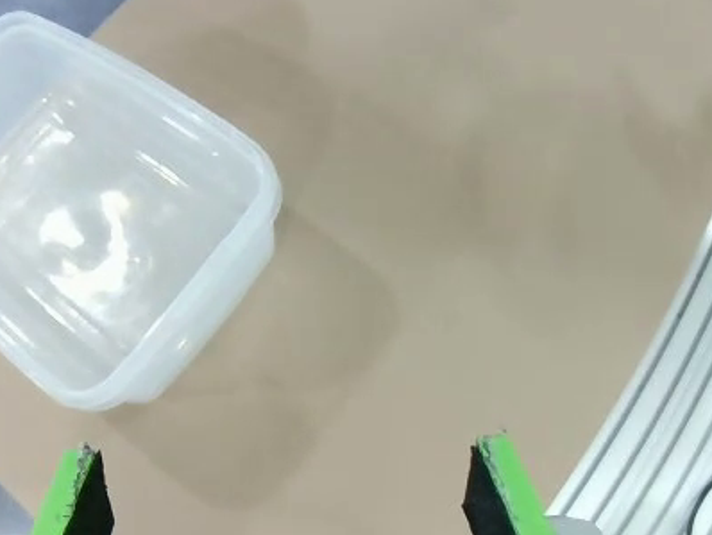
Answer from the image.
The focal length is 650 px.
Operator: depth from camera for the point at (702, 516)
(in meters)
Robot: Close to 0.547 meters.
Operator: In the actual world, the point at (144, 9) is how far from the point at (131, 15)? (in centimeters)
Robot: ~1.4 centimeters
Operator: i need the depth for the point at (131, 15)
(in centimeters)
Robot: Estimated at 61.5 centimeters.
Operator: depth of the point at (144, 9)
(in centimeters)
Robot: The depth is 61.6 centimeters.
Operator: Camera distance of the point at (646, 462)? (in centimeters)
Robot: That's 57.4 centimeters.
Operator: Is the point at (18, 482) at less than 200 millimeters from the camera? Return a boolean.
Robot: False
